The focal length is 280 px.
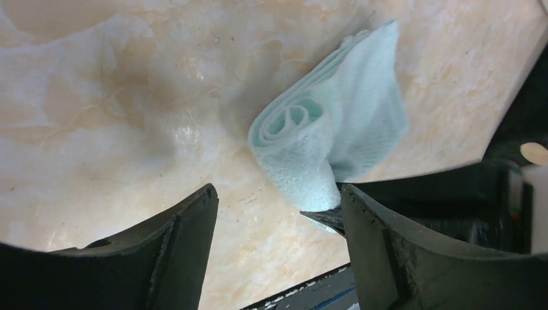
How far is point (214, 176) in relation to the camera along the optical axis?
184 mm

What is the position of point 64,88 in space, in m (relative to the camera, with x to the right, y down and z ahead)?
(-0.090, -0.028, 0.116)

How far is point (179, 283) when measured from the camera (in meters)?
0.093

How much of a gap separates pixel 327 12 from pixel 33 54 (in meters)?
0.154

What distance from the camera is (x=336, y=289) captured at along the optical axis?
0.411 metres

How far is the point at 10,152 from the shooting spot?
4.52 inches

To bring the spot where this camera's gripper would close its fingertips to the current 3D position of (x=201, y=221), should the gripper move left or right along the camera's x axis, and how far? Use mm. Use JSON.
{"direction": "left", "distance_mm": 33}

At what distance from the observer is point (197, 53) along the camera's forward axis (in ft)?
0.464

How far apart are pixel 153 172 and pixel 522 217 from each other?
19.5 cm

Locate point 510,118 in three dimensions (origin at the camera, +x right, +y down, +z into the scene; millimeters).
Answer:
(444, -70, 527)

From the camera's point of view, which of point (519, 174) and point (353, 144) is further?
point (353, 144)

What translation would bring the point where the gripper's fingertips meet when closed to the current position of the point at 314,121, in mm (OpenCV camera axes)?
(20, -38, 10)

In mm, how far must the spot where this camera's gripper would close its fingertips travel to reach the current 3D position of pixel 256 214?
86

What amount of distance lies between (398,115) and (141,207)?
0.699 ft

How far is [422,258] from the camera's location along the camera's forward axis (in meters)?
0.066

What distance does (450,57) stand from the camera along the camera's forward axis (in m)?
0.302

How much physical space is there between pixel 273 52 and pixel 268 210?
126 millimetres

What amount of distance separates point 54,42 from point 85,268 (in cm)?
10.2

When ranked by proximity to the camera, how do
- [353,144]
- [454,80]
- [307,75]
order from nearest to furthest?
[307,75] < [353,144] < [454,80]

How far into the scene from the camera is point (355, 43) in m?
0.190

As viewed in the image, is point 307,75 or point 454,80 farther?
point 454,80

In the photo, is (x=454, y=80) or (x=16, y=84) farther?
(x=454, y=80)

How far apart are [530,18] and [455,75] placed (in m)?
0.180

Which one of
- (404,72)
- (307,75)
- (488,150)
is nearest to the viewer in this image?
(307,75)

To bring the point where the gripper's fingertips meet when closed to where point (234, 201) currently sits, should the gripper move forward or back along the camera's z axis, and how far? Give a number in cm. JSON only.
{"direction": "forward", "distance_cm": 5.6}

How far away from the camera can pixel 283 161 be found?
0.523ft

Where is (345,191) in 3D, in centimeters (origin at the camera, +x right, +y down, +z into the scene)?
(3.4, 1.9, 14.2)
